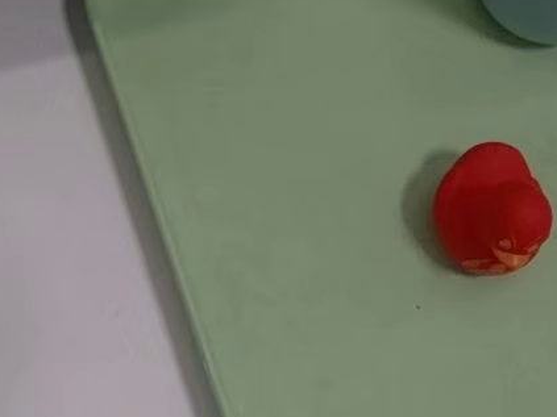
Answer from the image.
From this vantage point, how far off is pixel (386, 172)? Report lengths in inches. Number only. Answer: 13.7
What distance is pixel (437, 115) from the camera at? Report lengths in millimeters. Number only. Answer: 364
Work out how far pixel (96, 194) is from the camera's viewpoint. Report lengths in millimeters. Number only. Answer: 319
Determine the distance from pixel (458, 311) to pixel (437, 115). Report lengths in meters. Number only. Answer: 0.084
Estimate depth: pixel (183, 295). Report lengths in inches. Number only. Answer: 11.9
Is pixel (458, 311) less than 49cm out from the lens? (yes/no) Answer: Yes
